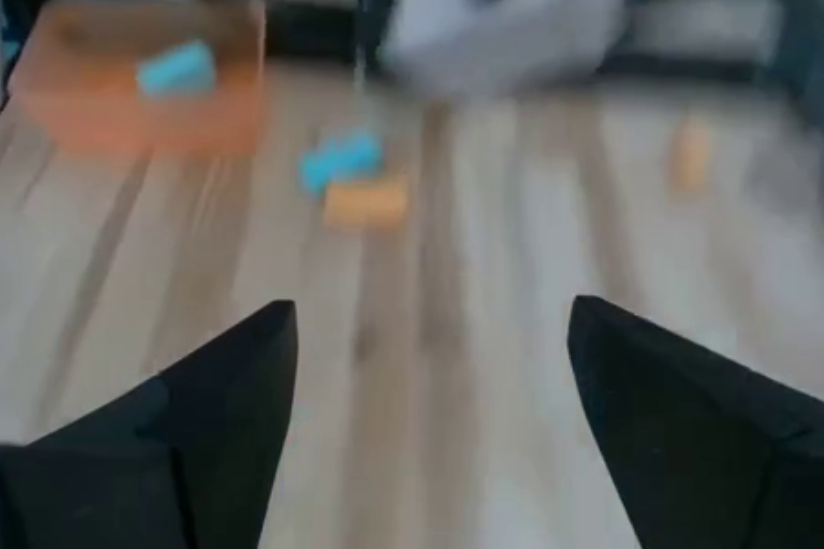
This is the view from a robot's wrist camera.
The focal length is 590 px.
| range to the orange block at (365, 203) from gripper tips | 35.7 centimeters. |
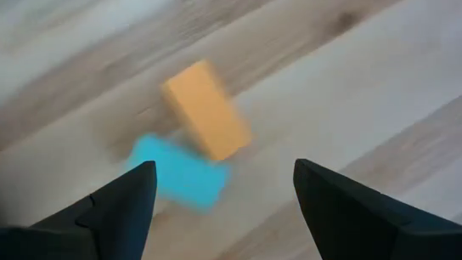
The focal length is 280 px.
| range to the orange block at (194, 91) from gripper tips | 7.8 centimeters. |
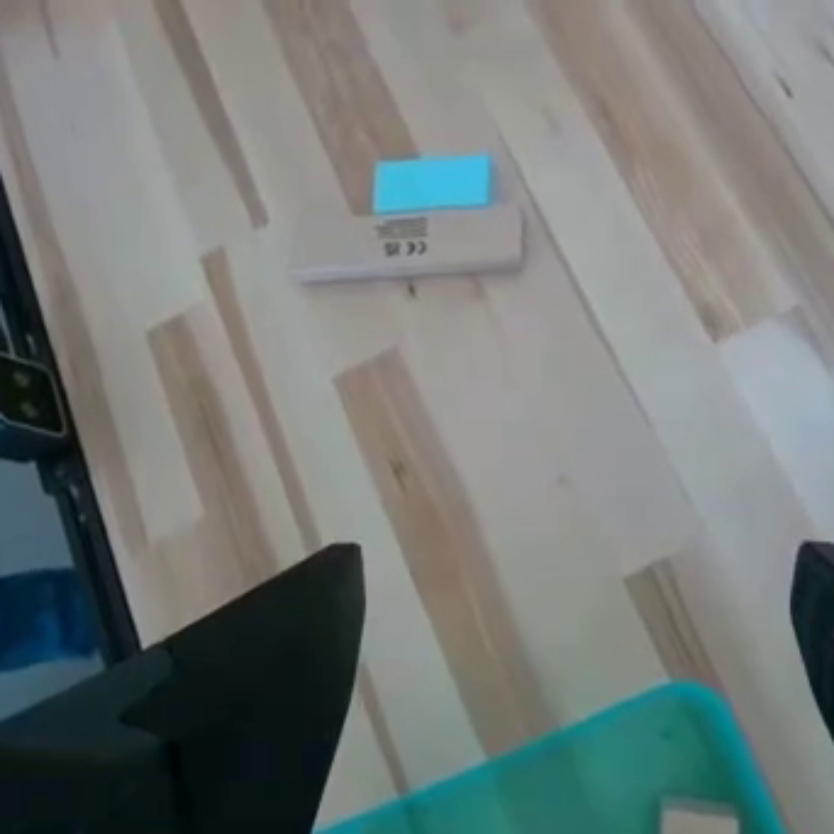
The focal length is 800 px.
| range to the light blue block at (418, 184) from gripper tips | 34.3 centimeters. |
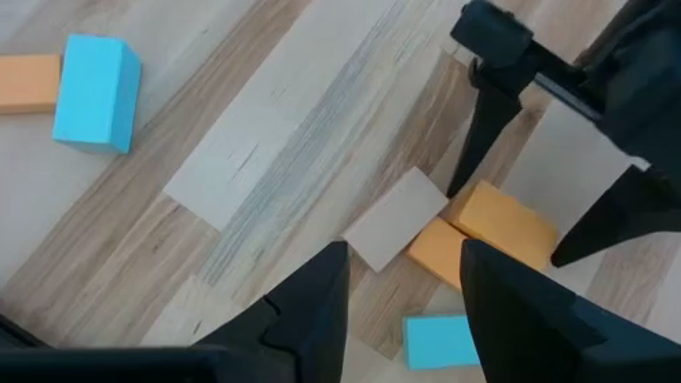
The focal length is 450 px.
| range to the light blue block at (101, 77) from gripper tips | 22.1 centimeters. |
